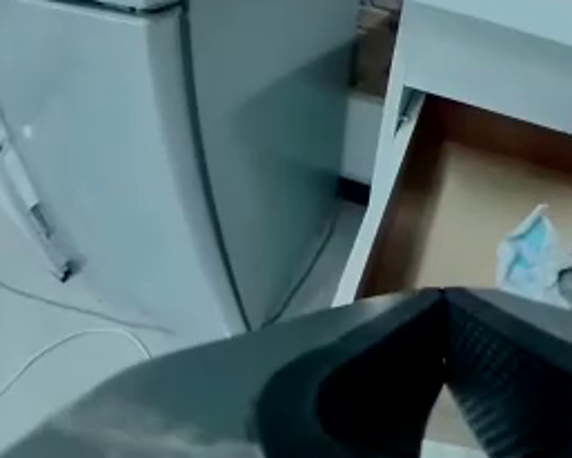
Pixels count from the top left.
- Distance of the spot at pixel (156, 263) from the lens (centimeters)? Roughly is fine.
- 53 centimeters
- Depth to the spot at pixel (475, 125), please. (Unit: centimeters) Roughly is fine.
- 32 centimeters
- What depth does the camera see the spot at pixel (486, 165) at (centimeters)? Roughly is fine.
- 33 centimeters
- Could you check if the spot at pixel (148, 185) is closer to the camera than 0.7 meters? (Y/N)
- Y
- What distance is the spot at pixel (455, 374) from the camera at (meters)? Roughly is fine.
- 0.10 meters
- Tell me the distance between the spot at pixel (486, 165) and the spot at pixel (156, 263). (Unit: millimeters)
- 468 millimeters
